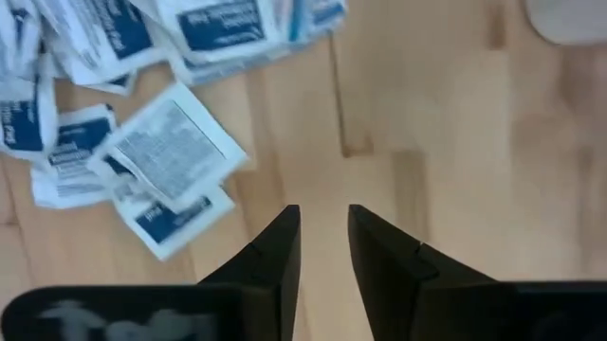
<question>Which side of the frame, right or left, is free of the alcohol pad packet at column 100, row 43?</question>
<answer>right</answer>
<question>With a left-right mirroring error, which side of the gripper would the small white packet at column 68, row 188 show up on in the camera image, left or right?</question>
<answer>right</answer>
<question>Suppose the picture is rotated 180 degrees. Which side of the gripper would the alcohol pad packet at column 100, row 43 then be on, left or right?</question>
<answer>right</answer>
